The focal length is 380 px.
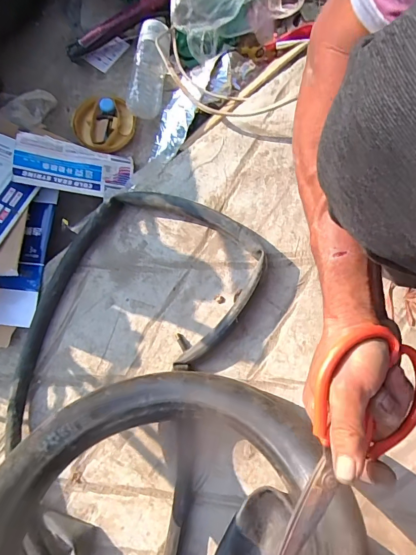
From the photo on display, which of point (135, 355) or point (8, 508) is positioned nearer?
point (8, 508)

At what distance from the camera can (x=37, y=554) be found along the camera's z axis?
602mm

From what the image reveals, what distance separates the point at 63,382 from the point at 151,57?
0.661 meters

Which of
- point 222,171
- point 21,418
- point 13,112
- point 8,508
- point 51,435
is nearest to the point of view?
point 8,508

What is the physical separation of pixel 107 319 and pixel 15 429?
0.244 metres

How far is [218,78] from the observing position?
0.733m

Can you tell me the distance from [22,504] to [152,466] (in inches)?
8.87

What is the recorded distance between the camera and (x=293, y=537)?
0.346m

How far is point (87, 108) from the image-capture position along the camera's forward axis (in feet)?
2.626

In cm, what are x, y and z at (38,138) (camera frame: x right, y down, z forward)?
(-31.6, -25.8, 70.5)

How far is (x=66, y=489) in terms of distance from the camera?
64.2 cm

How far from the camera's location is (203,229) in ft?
1.918

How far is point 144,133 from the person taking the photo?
788 mm

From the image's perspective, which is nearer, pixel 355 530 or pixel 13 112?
pixel 355 530

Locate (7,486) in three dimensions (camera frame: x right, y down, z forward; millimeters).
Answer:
(-227, 237, 430)

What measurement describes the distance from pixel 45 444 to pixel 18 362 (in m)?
0.245

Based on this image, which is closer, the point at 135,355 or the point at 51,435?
the point at 51,435

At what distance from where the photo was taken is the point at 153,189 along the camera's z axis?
0.620 m

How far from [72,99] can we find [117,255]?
41.8 centimetres

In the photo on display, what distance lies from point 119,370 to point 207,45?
2.196 feet

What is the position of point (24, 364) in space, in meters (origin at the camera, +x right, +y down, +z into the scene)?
(-0.324, 0.153, 0.668)

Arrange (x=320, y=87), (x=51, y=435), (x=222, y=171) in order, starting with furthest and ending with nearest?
(x=222, y=171), (x=51, y=435), (x=320, y=87)

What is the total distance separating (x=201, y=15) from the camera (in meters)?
0.755
